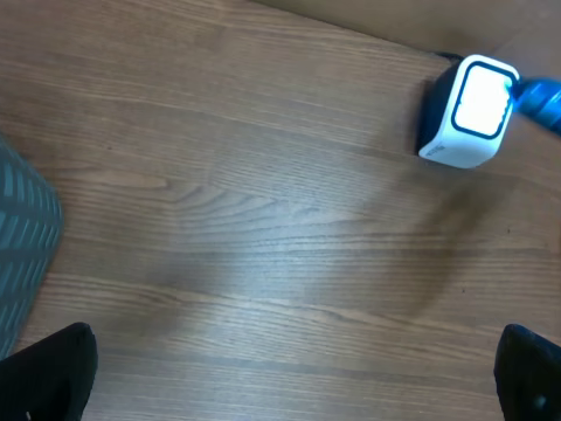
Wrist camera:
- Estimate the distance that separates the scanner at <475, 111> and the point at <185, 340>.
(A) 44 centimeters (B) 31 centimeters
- A
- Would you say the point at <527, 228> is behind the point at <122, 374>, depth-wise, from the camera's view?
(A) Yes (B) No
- A
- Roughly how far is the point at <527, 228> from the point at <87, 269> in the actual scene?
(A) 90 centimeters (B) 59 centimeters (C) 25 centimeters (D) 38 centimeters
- B
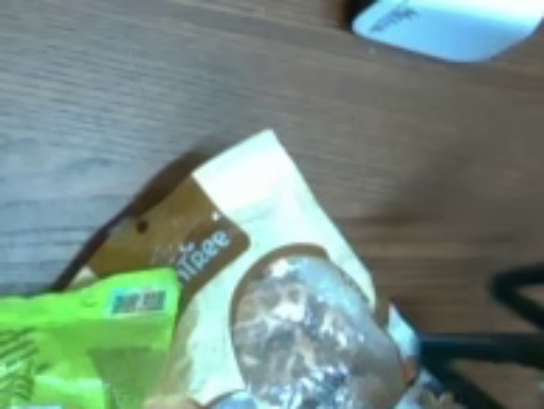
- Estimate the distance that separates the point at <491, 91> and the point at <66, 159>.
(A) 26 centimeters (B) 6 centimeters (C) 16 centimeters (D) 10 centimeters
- A
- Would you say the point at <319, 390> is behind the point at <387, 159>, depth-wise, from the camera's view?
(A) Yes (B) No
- B
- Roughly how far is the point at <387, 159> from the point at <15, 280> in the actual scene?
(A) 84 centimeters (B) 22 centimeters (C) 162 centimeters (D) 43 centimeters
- B
